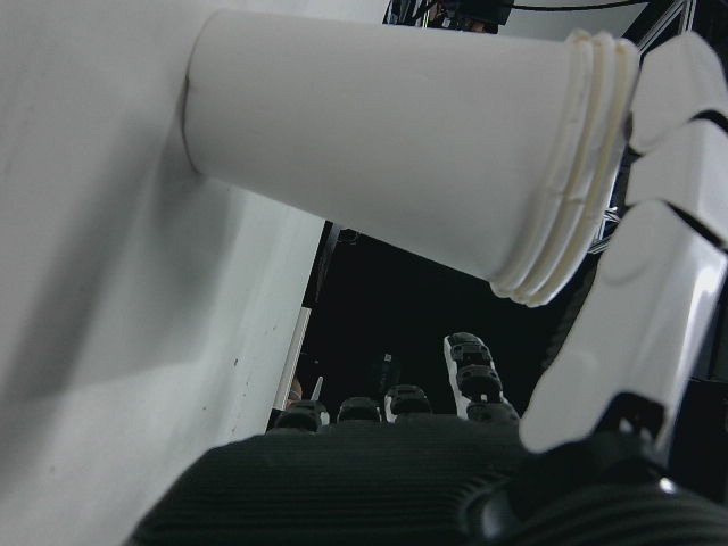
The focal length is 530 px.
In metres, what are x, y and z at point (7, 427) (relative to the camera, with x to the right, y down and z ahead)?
(-0.074, 0.031, 0.109)

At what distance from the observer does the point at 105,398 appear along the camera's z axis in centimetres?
14.8

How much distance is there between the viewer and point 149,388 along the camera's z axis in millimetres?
176

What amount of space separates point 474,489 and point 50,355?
3.76 inches

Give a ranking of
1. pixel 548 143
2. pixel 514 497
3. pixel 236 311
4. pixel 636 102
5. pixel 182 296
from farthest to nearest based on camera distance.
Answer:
pixel 236 311 > pixel 182 296 > pixel 548 143 > pixel 636 102 > pixel 514 497

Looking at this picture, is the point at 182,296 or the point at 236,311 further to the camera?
the point at 236,311

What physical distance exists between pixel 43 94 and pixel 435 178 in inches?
3.52

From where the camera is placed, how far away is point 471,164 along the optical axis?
0.137 meters

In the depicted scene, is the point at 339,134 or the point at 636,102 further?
the point at 339,134

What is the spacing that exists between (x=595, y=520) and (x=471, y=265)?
96mm

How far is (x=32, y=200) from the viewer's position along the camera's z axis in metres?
0.100

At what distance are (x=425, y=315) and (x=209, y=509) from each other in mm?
549

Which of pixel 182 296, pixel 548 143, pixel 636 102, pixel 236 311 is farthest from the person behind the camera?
pixel 236 311

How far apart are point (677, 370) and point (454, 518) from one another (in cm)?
3.9

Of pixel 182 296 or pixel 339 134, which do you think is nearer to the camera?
pixel 339 134

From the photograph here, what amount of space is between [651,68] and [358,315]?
537 millimetres

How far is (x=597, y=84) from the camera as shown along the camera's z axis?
0.131 m

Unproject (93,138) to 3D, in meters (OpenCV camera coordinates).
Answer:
(-0.058, -0.030, 0.113)

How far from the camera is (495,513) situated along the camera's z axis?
0.077m

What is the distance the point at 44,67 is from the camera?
0.308 feet

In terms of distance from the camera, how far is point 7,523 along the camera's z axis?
0.384 ft

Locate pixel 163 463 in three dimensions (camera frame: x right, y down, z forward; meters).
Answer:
(-0.080, 0.074, 0.209)

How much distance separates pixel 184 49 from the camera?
14.1 centimetres
